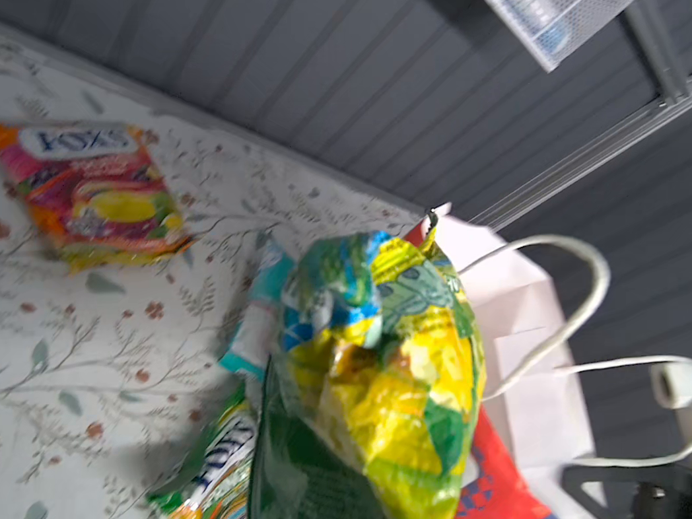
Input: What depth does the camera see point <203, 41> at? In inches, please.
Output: 21.6
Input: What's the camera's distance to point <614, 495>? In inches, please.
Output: 12.7
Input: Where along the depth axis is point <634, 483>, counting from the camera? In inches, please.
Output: 10.9
